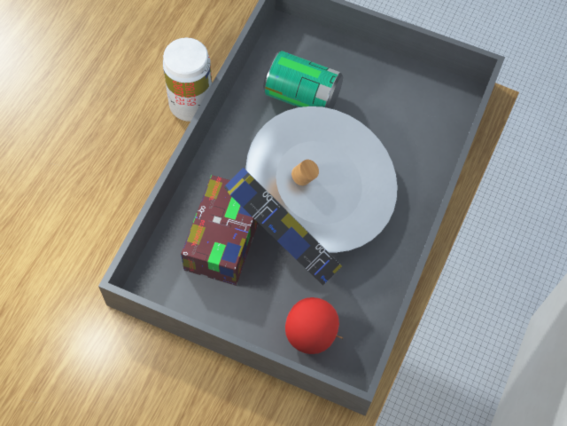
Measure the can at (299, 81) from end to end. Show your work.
Real size ≈ 11.6 cm
Opposite edges: (268, 70), (337, 96)
Apparent size = √((337 - 268)² + (96 - 70)²) = 74 px
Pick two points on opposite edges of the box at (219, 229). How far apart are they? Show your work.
Real size ≈ 8.9 cm
Opposite edges: (194, 220), (252, 241)
Apparent size = √((252 - 194)² + (241 - 220)²) = 62 px
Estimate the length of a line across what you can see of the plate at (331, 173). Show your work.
Real size ≈ 23.2 cm
Opposite edges: (274, 116), (384, 226)
Apparent size = √((384 - 274)² + (226 - 116)²) = 156 px
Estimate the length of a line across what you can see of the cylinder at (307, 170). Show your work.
Real size ≈ 4.1 cm
Opposite edges: (294, 180), (317, 164)
Apparent size = √((317 - 294)² + (180 - 164)²) = 28 px
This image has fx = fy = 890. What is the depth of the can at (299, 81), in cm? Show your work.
Depth = focal length · real size / apparent size = 890 · 11.6 / 74 = 139.5 cm
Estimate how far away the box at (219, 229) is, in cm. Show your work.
Depth = focal length · real size / apparent size = 890 · 8.9 / 62 = 127.8 cm
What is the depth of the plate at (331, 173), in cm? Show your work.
Depth = focal length · real size / apparent size = 890 · 23.2 / 156 = 132.4 cm
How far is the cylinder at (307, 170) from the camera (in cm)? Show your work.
Depth = focal length · real size / apparent size = 890 · 4.1 / 28 = 130.3 cm
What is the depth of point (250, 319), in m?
1.283
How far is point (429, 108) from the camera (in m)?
1.451
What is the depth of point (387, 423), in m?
2.035
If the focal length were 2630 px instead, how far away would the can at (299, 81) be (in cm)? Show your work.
Depth = focal length · real size / apparent size = 2630 · 11.6 / 74 = 412.3 cm
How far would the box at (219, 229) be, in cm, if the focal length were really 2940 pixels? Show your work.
Depth = focal length · real size / apparent size = 2940 · 8.9 / 62 = 422.0 cm
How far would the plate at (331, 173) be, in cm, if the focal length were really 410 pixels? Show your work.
Depth = focal length · real size / apparent size = 410 · 23.2 / 156 = 61.0 cm
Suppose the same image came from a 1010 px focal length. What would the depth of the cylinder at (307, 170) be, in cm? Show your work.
Depth = focal length · real size / apparent size = 1010 · 4.1 / 28 = 147.9 cm
